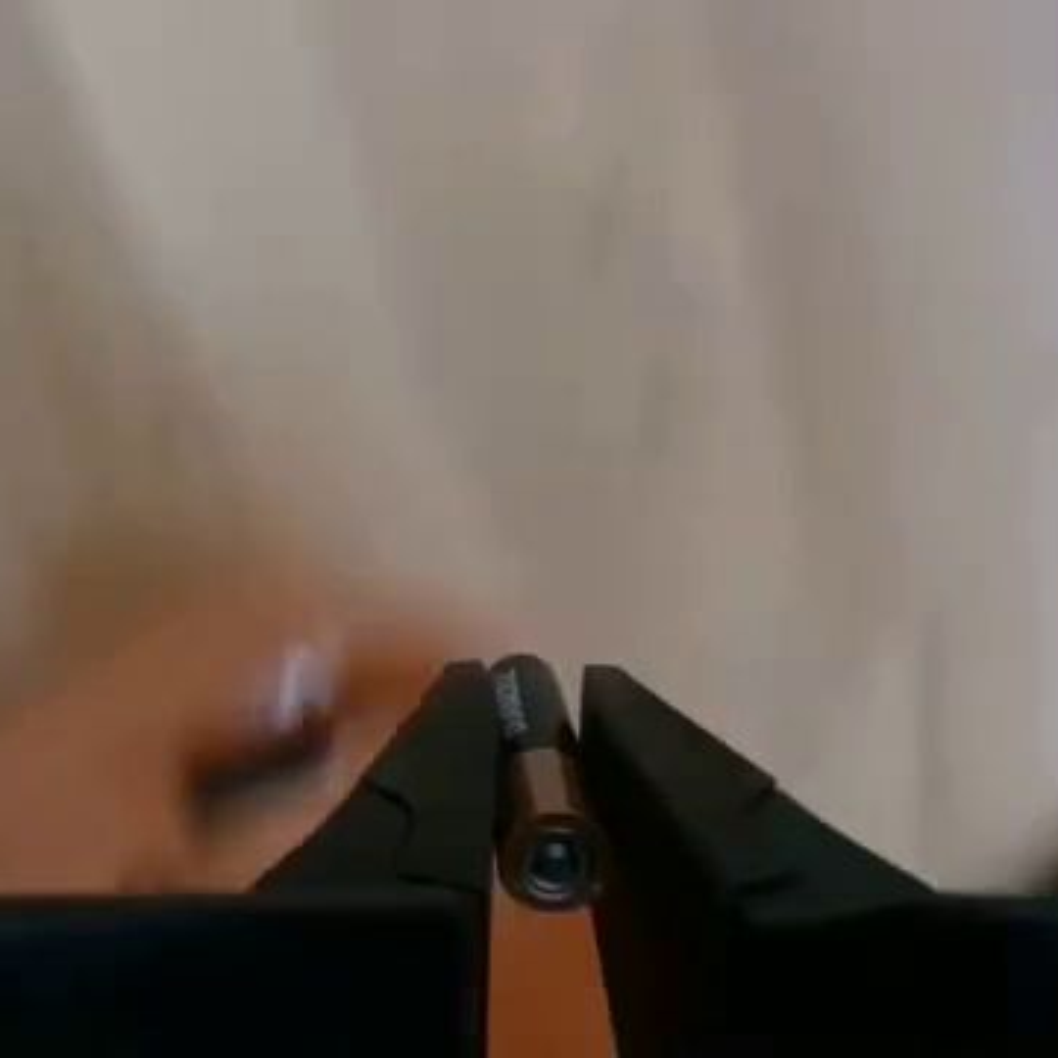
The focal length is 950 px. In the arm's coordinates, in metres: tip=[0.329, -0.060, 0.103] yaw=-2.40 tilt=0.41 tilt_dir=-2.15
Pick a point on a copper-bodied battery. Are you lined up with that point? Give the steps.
Copper-bodied battery: at (551, 850)
Going straight down, the gripper lands at: (310, 503)
Gap right in the picture: about -0.015 m (measured parallel to the ground, though from here the point appears right of the landing spot)
Gap up in the picture: about 0.001 m
Picture right, in the arm's axes = (cos(yaw), sin(yaw)) = (cos(-2.40), sin(-2.40)) = (-0.737, -0.675)
Picture up, in the arm's axes = (-sin(yaw), cos(yaw)) = (0.675, -0.737)
Move = gap right * picture right + gap up * picture up = -0.015 * (-0.737, -0.675) + 0.001 * (0.675, -0.737) = (0.012, 0.009) m
New position = tip + move = (0.329, -0.060) + (0.012, 0.009) = (0.341, -0.051) m
Length of the move = sqrt(0.012^2 + 0.009^2) = 0.015 m
Lined up (within 0.02 m)? 0.015 < 0.02, so yes
